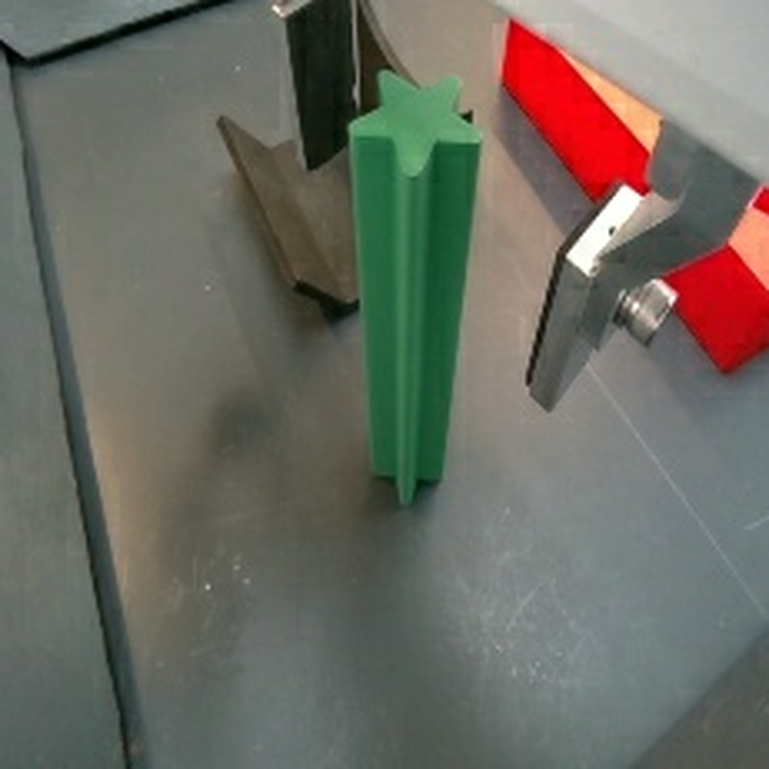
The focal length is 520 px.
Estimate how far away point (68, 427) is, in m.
0.266
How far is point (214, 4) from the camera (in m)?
0.452
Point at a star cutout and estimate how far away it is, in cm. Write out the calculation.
Pixel: (417, 118)
Edges: (364, 139), (457, 95)
Size in the image = √((457 - 364)² + (139 - 95)²) = 103 px
Physical size ≈ 2.8 cm
Distance from the camera = focal length × physical size / size in the image = 520 × 2.8 / 103 = 14.1 cm
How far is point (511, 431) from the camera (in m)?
0.265
